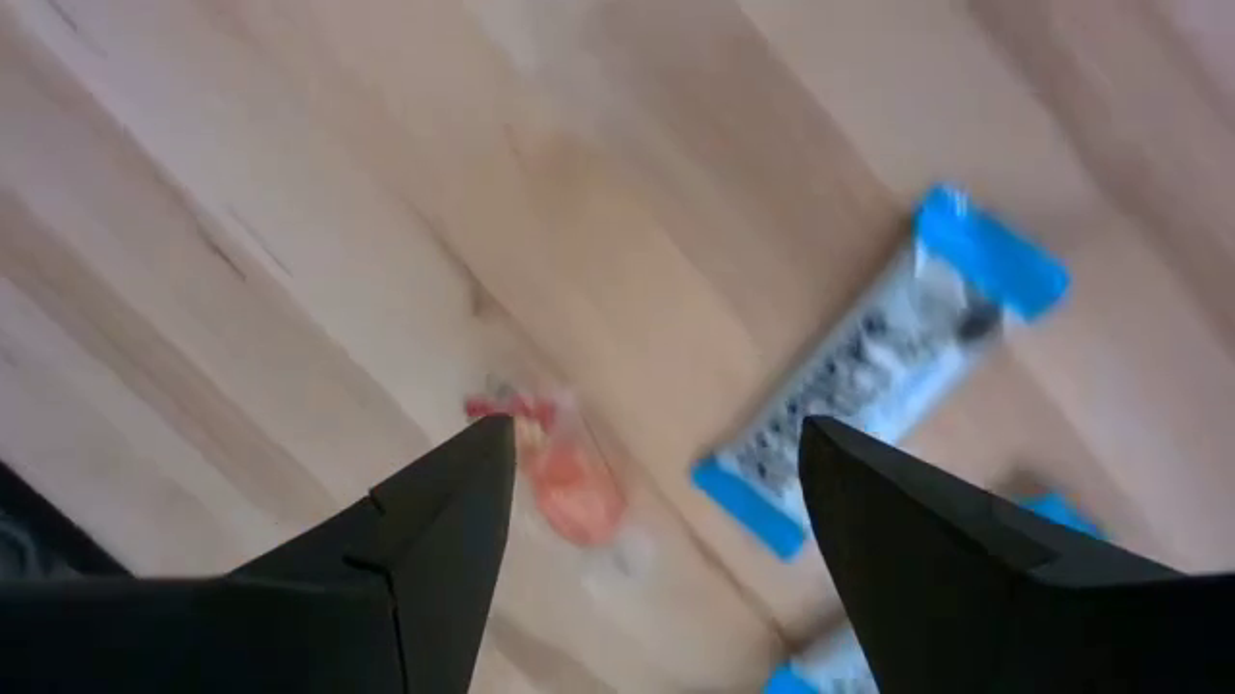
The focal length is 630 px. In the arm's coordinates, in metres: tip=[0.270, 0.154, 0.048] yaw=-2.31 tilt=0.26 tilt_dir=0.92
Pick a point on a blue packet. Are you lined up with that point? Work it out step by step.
Blue packet: at (878, 367)
Spot straight below the gripper: (712, 345)
Error right in the image ≈ 0.038 m
Error up in the image ≈ 0.002 m
Image right, in the arm's axes = (cos(yaw), sin(yaw)) = (cos(-2.31), sin(-2.31)) = (-0.674, -0.739)
Image up, in the arm's axes = (-sin(yaw), cos(yaw)) = (0.739, -0.674)
Move = error right × image right + error up × image up = 0.038 × (-0.674, -0.739) + 0.002 × (0.739, -0.674) = (-0.024, -0.029) m
New position = tip + move = (0.270, 0.154) + (-0.024, -0.029) = (0.246, 0.125) m
Length of the move = √((-0.024)² + (-0.029)²) = 0.038 m
Lined up (within 0.02 m)? 0.038 ≥ 0.02, so no
